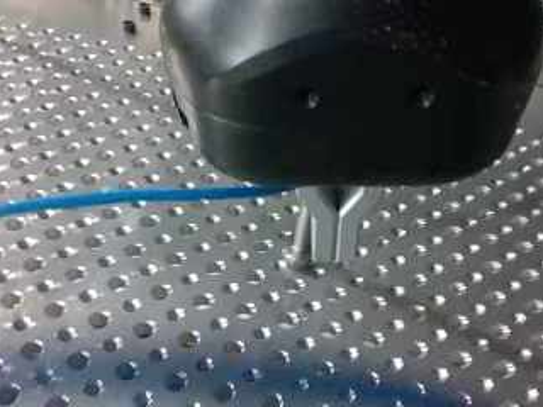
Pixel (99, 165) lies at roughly 29.3 centimetres from the camera.
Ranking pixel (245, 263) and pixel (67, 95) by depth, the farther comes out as pixel (67, 95).
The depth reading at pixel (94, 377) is 21.0 centimetres.
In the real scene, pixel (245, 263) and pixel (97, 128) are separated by 13.1 centimetres, point to point.
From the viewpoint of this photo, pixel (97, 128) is 31.4 centimetres away.
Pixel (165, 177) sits 29.2 centimetres from the camera.
